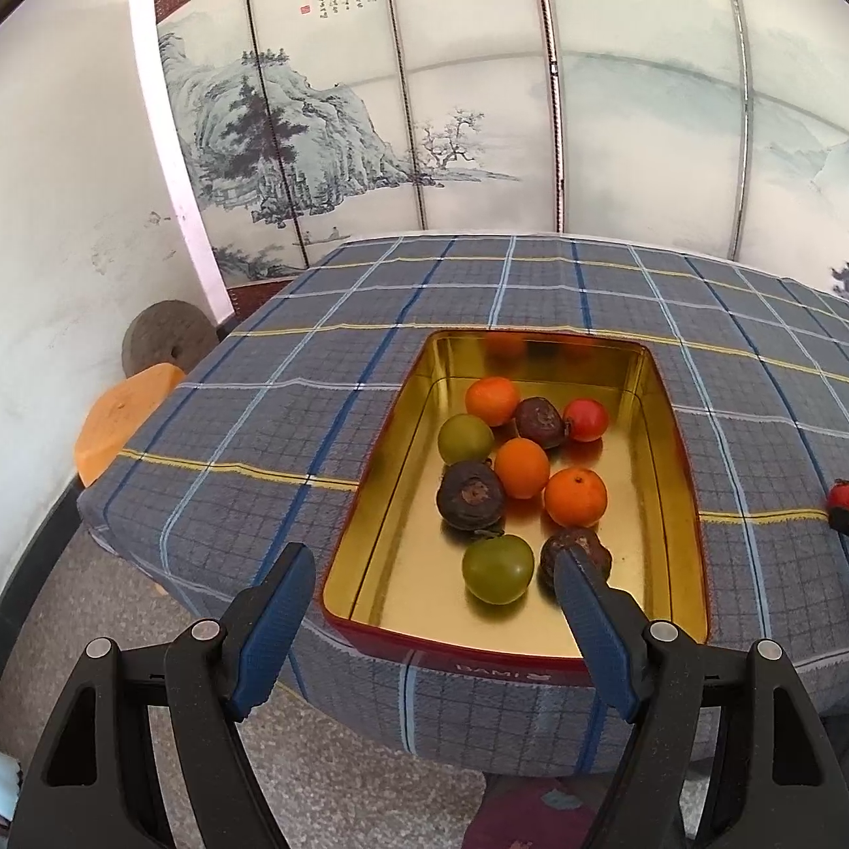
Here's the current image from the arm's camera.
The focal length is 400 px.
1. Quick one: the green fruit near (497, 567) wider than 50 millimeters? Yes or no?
No.
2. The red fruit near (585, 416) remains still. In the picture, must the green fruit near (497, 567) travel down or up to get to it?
Up.
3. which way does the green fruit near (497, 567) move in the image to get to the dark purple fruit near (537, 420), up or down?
Up.
